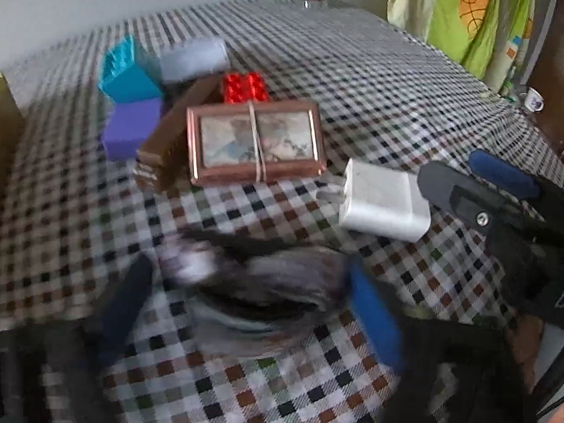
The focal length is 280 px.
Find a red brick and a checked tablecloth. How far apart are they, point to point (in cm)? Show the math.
Red brick: at (245, 87), depth ≈ 18.4 cm
Checked tablecloth: at (346, 76), depth ≈ 24.6 cm
Gap in the image plane ≈ 10.6 cm
Depth gap = 24.6 - 18.4 = 6.2 cm
Total distance = √(gap in the image plane² + depth gap²) = √(10.6² + 6.2²) = 12.3 cm
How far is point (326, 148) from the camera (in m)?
0.177
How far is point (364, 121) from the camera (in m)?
0.198
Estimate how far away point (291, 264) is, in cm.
9.4
